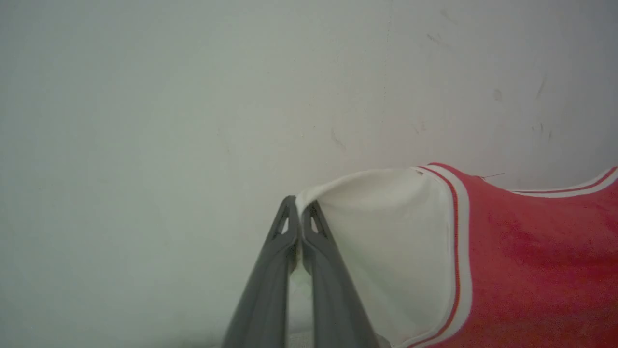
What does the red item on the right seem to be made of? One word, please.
Fabric

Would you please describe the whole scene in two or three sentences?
A dark two-fingered gripper is pinching a piece of red and white cloth that looks like a garment. The cloth stretches away to the right side of the view. Behind it is a pale, plain surface with a few faint marks.

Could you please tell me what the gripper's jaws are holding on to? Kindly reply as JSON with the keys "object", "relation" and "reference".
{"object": "white part of the fabric", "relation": "between", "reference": "gripper jaws"}

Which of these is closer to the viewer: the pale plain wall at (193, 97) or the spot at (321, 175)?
the pale plain wall at (193, 97)

